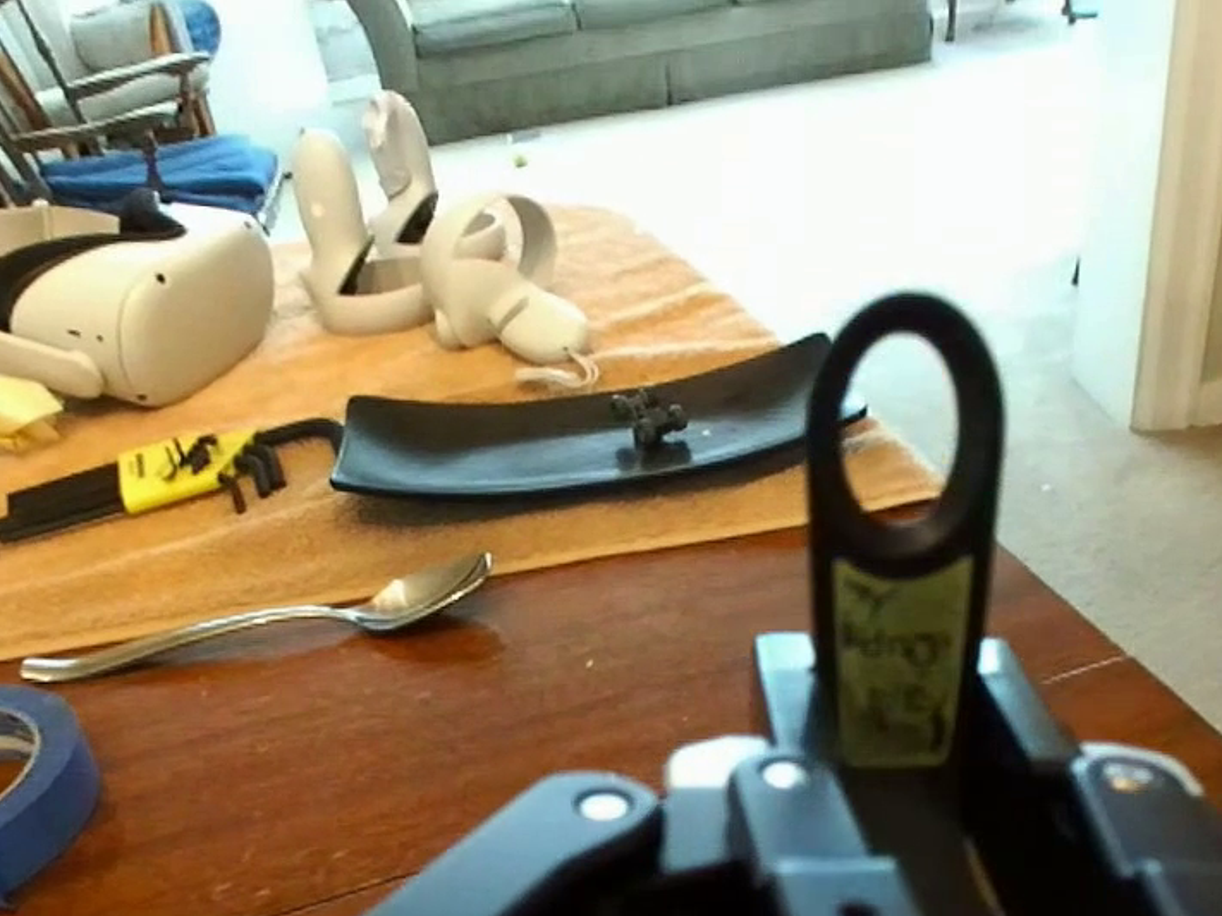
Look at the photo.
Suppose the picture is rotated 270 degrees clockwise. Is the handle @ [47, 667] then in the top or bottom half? Bottom
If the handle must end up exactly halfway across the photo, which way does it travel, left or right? Right
